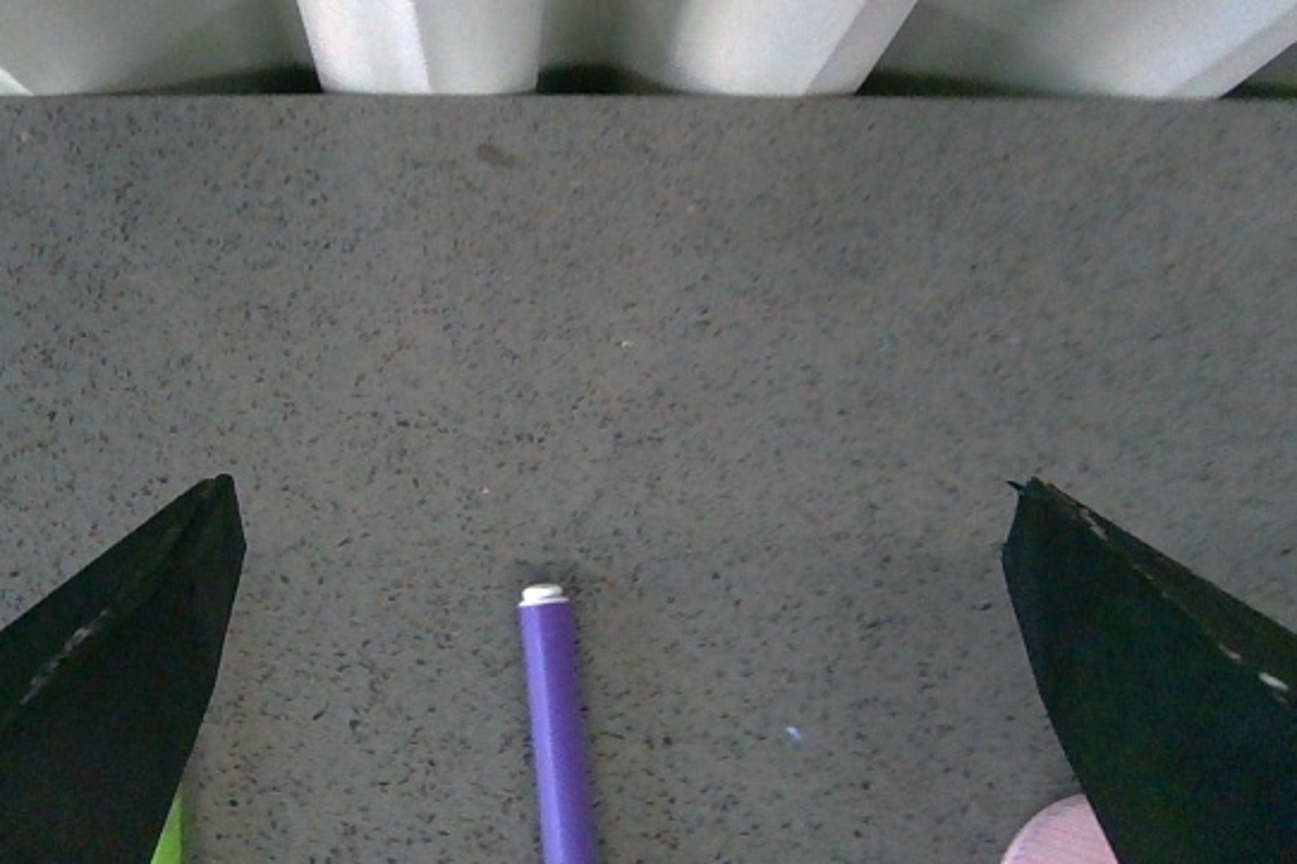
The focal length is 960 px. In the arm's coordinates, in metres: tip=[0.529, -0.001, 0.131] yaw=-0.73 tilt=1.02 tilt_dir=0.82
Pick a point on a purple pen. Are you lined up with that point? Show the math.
Purple pen: pixel (544, 609)
Where the gripper would land if lowered straight down: (523, 724)
Offset right in the image ≈ 0.005 m
Offset up in the image ≈ 0.032 m
Image right, in the arm's axes = (cos(yaw), sin(yaw)) = (cos(-0.73), sin(-0.73)) = (0.745, -0.667)
Image up, in the arm's axes = (-sin(yaw), cos(yaw)) = (0.667, 0.745)
Move = offset right × image right + offset up × image up = 0.005 × (0.745, -0.667) + 0.032 × (0.667, 0.745) = (0.025, 0.021) m
Target = tip + move = (0.529, -0.001) + (0.025, 0.021) = (0.554, 0.020) m
Length of the move = √(0.025² + 0.021²) = 0.033 m
Lined up (within 0.02 m)? 0.033 ≥ 0.02, so no
